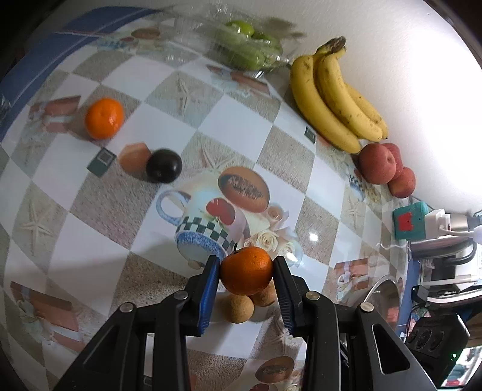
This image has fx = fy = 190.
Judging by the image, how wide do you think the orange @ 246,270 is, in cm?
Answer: 3.3 centimeters
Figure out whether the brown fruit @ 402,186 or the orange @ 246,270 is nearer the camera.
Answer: The orange
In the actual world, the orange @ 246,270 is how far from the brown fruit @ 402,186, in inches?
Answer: 16.1 inches
